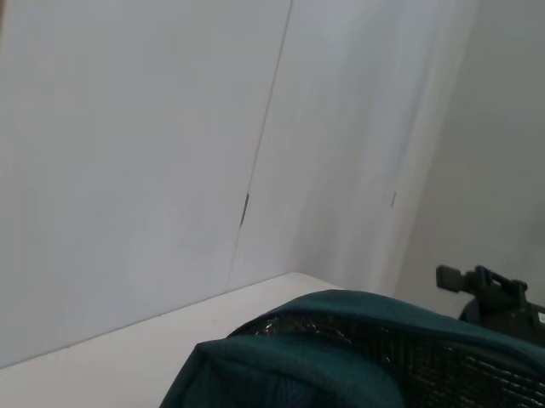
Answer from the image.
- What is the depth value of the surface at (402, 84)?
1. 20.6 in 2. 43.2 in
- 2
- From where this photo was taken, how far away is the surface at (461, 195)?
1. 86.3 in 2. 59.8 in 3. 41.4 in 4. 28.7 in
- 2
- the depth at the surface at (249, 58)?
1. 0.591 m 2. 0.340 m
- 1
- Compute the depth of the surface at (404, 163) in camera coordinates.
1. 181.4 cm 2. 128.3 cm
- 2
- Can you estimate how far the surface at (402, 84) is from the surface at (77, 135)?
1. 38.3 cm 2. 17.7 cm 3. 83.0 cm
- 3
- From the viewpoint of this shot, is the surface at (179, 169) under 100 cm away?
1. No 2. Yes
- 2
